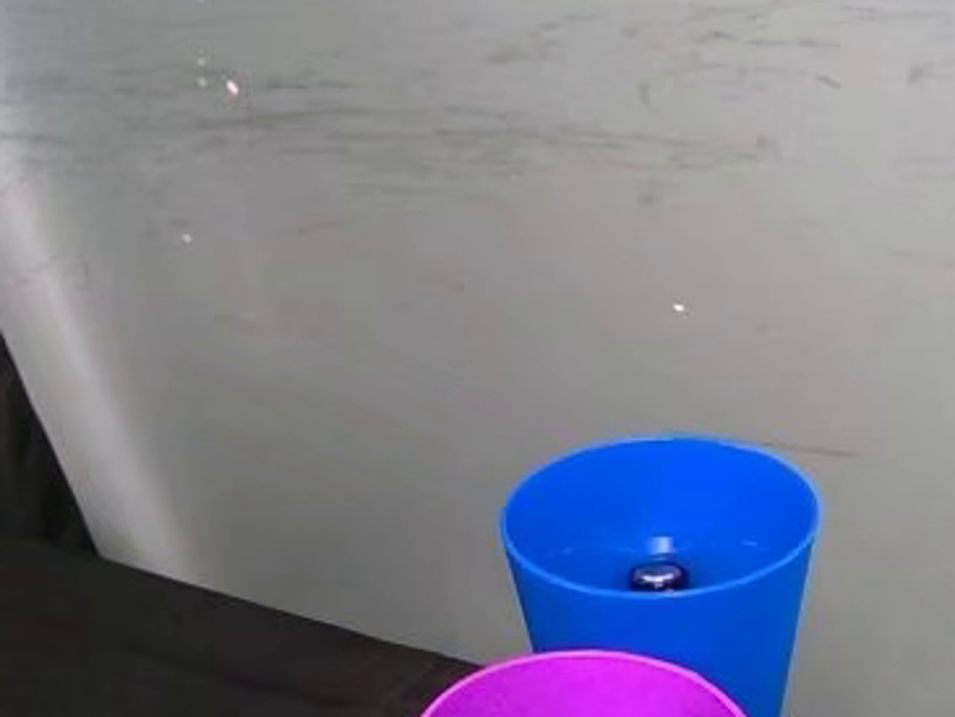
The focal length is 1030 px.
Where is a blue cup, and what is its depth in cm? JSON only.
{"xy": [666, 548], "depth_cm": 23.6}
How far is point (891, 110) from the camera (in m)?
0.525
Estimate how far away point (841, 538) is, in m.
0.672
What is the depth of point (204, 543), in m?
1.029
